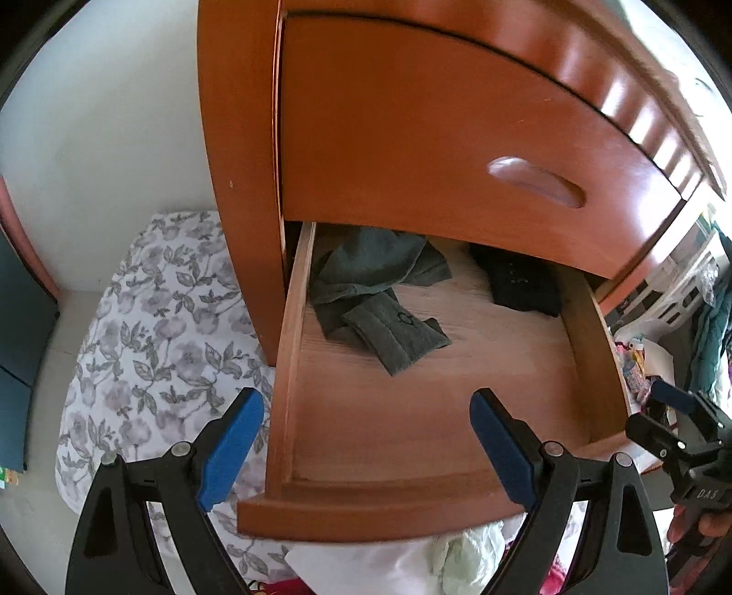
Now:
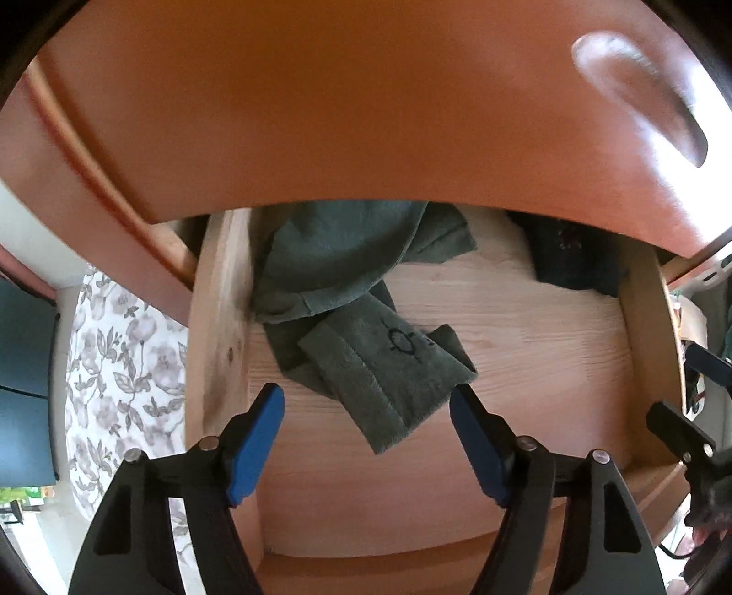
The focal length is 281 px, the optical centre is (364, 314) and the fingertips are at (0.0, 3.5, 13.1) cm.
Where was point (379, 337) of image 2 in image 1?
[392, 314]
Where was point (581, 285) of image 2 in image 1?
[528, 308]
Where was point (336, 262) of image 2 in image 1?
[368, 274]
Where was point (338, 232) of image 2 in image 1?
[369, 258]
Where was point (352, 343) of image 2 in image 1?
[377, 315]
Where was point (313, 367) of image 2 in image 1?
[351, 327]
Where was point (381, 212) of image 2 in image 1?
[394, 251]
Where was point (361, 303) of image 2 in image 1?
[381, 296]
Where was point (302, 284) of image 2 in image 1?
[348, 280]
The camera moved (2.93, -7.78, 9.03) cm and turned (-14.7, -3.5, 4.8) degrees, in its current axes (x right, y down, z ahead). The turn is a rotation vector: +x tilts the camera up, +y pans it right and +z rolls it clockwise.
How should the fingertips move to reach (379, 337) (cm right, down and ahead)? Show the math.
In image 1: (392, 314)
Lens distortion: small
With the camera's turn undone = (392, 314) rotated by (14.7, 3.5, -4.8) degrees = (408, 237)
Parallax in y = 237 − 337 = -100 px
Pixels from centre = 237 − 314 = -77 px
Depth = (focal length × move down − pixels from centre × move ahead) ÷ parallax = (281 × (-7.78) − (-77) × 9.03) ÷ (-100) = (-2186.18 − (-695.31)) ÷ (-100) = -1490.87 ÷ (-100) = 14.9 cm
Right of the camera = (x − centre x) × depth ÷ focal length = (379 − 364) × 14.9 ÷ 281 = 0.8 cm
Down from the camera = (y − centre y) × depth ÷ focal length = (337 − 314) × 14.9 ÷ 281 = 1.2 cm
From the fingertips = (right, down, depth) − fingertips = (0.8, 1.2, 14.9) − (0.0, 3.5, 13.1) = (0.8, -2.3, 1.8) cm
Would closing now pinch that exact spot? no
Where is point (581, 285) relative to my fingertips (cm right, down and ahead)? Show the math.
In image 1: (528, 308)
Lens distortion: significant, but it mostly cancels in the depth
With the camera's turn undone = (528, 308) rotated by (14.7, 3.5, -4.8) degrees = (556, 216)
Parallax in y = 216 − 285 = -69 px
Pixels from centre = 216 − 314 = -98 px
Depth = (focal length × move down − pixels from centre × move ahead) ÷ parallax = (281 × (-7.78) − (-98) × 9.03) ÷ (-69) = (-2186.18 − (-884.94)) ÷ (-69) = -1301.24 ÷ (-69) = 18.9 cm
Right of the camera ≈ 18.7 cm
Down from the camera ≈ -2.5 cm
From the fingertips = (right, down, depth) − fingertips = (18.7, -2.5, 18.9) − (0.0, 3.5, 13.1) = (18.7, -6.0, 5.8) cm
Would closing now pinch that exact spot? no
